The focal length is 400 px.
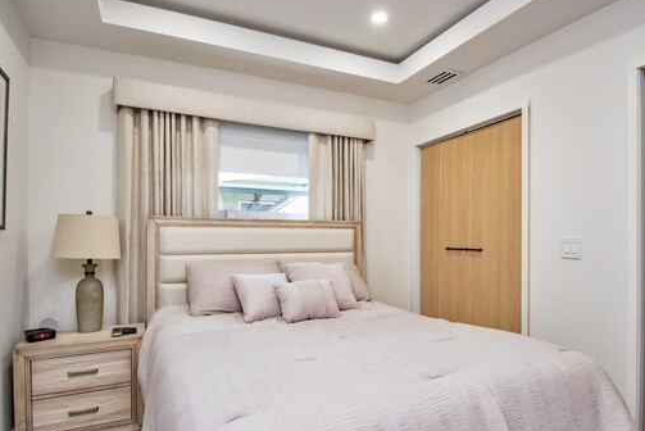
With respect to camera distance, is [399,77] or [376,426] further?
[399,77]

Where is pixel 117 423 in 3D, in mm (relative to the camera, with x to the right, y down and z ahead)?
(-1210, 1238, 2403)

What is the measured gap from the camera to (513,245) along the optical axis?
2.87 metres

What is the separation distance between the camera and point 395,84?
3.54m

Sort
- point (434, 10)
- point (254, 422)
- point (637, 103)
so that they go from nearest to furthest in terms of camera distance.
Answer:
1. point (254, 422)
2. point (637, 103)
3. point (434, 10)

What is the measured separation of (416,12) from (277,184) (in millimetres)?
1703

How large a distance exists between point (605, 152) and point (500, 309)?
1.32 meters

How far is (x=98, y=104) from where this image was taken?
299 cm

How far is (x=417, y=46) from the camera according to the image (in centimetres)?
331

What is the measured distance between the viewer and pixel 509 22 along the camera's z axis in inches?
99.0

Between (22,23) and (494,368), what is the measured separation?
10.6 ft

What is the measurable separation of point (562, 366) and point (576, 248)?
1.20 metres

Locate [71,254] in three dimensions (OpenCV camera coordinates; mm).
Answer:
(-1490, 239, 2488)

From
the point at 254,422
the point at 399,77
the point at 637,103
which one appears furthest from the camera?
the point at 399,77

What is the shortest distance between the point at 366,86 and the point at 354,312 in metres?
2.04

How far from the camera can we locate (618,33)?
2.24 meters

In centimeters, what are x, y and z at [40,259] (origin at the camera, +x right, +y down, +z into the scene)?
(-185, 30, 277)

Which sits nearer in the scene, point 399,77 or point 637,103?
point 637,103

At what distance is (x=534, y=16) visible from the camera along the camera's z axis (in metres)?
2.43

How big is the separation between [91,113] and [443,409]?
297cm

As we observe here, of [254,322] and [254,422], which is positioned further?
[254,322]

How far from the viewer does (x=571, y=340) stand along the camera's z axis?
241 cm

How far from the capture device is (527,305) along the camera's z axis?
2708 millimetres
